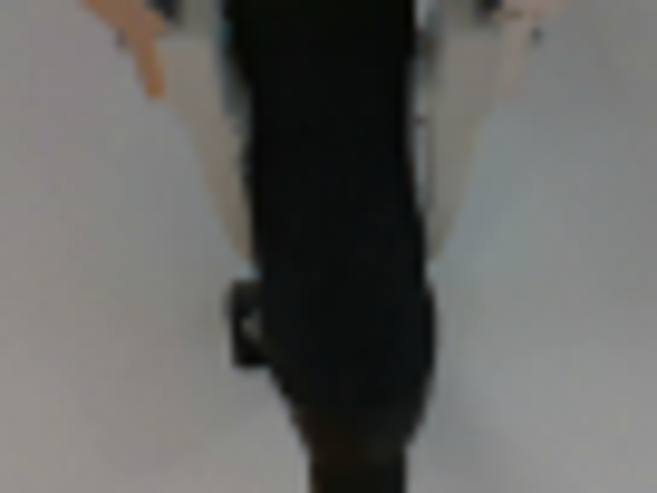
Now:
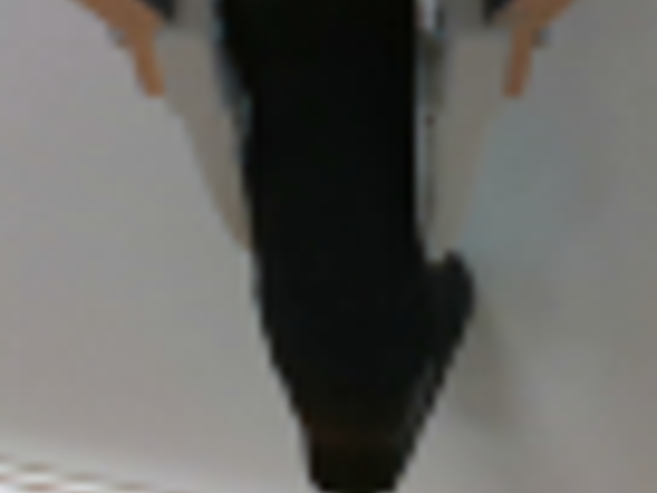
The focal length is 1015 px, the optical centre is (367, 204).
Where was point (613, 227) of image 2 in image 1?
out of view
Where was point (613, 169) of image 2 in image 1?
out of view
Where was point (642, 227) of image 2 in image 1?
out of view
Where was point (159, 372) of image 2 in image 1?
out of view
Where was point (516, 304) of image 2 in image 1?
out of view
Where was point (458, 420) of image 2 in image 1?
out of view
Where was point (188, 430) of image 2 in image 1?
out of view
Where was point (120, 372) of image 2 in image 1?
out of view
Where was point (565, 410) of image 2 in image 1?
out of view
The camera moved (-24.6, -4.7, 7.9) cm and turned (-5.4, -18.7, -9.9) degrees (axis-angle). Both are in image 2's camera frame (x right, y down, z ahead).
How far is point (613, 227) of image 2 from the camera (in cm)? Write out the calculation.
Same point in image 1: out of view, so can't triangulate
Estimated depth ≈ 22.8 cm
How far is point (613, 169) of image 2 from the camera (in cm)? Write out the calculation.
Same point in image 1: out of view, so can't triangulate
Estimated depth ≈ 22.1 cm
